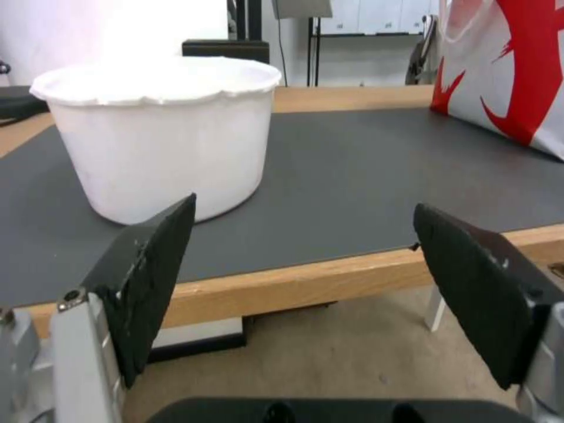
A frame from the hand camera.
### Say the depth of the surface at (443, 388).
103.5 cm

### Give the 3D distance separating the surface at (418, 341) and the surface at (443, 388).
17.3 cm

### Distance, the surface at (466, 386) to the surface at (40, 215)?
129.7 cm

